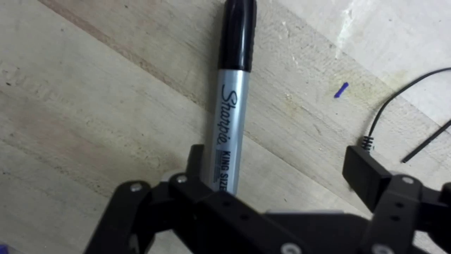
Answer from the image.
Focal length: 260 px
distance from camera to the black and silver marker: 0.161 m
